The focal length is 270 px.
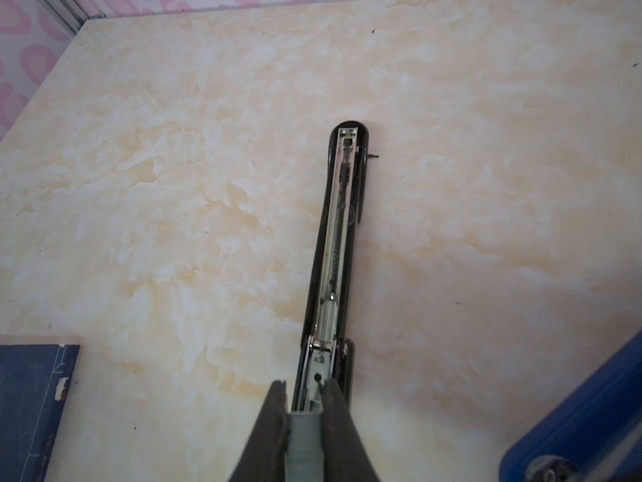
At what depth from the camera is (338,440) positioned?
66mm

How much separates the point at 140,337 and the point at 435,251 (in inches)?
8.76

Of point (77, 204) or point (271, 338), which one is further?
point (77, 204)

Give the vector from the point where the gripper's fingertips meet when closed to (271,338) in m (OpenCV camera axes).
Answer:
(-0.026, 0.011, 0.085)

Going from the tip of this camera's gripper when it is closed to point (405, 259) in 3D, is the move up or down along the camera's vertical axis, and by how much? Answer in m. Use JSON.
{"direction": "up", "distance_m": 0.039}

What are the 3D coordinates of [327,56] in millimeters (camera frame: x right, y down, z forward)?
(5, -167, 261)

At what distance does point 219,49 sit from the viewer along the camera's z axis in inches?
11.83

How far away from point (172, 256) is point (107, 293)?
64 millimetres

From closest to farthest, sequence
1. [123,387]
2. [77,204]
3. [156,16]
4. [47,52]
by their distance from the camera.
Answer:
[123,387] → [77,204] → [156,16] → [47,52]

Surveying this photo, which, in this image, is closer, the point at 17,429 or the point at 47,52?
the point at 17,429

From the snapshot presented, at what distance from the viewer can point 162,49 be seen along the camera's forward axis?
1.062 ft

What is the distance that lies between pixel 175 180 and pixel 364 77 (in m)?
0.194

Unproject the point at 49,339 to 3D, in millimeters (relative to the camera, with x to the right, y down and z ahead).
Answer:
(-230, 78, 211)

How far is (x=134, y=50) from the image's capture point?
336 mm

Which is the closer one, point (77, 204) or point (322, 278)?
point (322, 278)

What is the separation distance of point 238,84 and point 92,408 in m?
0.291

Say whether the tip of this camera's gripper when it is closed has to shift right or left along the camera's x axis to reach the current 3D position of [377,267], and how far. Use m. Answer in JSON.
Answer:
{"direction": "right", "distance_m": 0.045}

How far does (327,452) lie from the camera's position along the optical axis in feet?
0.221

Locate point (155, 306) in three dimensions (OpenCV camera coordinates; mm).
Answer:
(-131, 48, 203)

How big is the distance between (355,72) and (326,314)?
207mm

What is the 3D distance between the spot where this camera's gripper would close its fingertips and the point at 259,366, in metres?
0.091

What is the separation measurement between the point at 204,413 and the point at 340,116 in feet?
0.765

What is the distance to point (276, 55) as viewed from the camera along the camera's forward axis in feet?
0.907

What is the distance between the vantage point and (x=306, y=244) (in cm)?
19.8

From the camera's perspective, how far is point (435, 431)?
5.85 inches

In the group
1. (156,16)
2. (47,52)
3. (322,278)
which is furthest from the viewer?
(47,52)

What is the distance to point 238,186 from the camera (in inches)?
8.97
